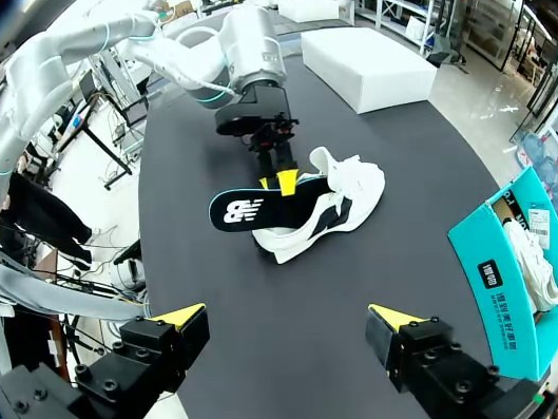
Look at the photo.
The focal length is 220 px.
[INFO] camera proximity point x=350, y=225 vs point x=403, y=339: Point x=403, y=339
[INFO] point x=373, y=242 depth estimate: 16.1 inches
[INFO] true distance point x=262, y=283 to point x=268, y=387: 8.3 inches
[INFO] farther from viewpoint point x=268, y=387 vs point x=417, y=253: Point x=417, y=253
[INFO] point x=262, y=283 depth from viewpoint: 16.1 inches
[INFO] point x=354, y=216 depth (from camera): 15.9 inches
